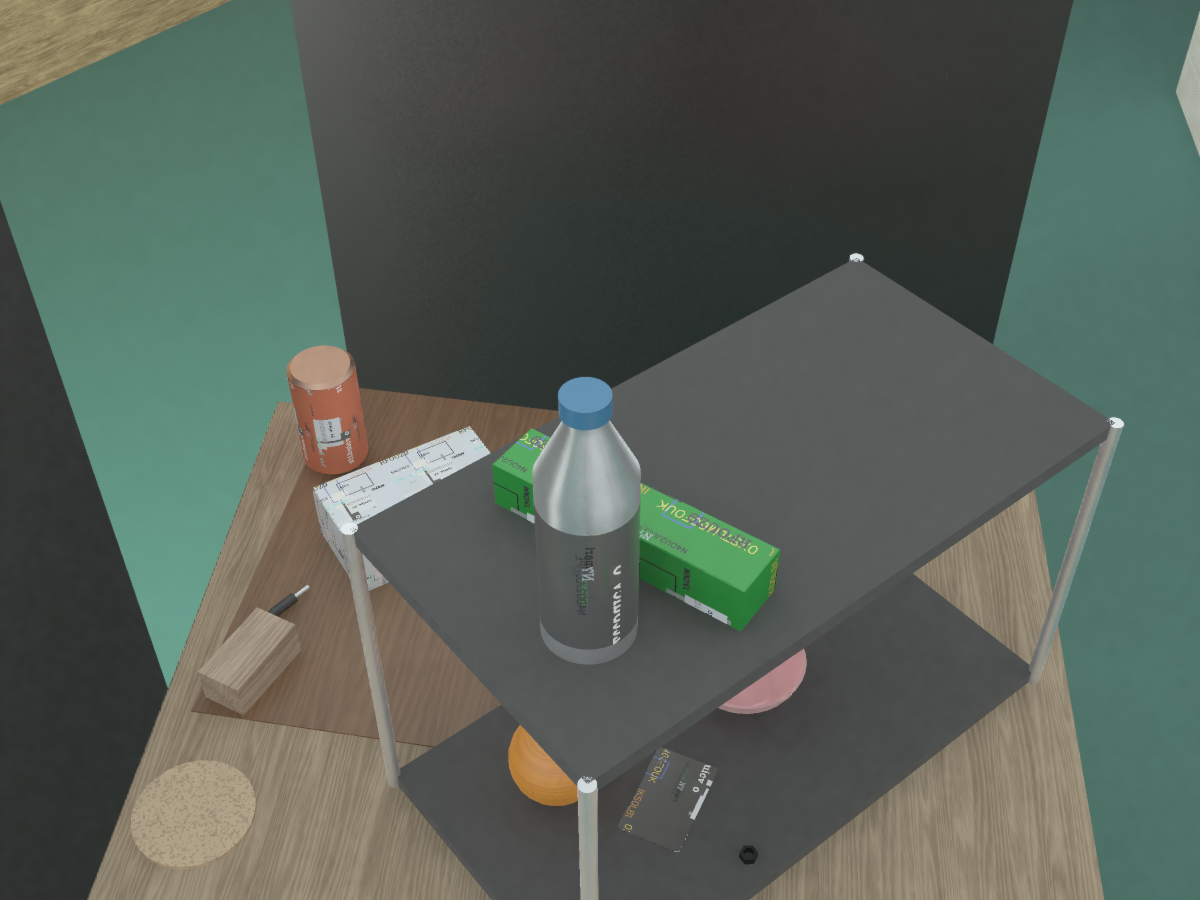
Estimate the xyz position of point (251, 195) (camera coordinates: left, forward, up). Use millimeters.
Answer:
(755, 3156, 551)

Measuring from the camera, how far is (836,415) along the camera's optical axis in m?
1.08

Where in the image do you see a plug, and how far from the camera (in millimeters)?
(287, 602), 1345 millimeters

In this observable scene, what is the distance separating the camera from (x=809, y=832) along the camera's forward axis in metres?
1.16

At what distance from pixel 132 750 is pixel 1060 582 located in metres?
1.21

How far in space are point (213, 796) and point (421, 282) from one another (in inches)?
30.71

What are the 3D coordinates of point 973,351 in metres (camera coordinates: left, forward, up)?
(-0.292, 1.138, 0.077)

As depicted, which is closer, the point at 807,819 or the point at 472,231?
the point at 807,819

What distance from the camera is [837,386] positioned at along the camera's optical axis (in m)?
1.11

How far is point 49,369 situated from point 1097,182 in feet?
7.81

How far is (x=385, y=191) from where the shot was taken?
1.71 m

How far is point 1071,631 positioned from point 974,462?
1.34 m

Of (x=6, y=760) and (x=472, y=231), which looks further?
(x=472, y=231)

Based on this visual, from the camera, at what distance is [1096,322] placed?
282.5cm

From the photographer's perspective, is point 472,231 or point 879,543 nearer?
point 879,543

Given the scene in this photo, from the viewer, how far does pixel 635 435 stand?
1.07m

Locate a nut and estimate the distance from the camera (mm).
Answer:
(750, 850), 1149 mm

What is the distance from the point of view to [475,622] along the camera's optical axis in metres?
0.94

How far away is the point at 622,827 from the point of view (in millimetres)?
1168
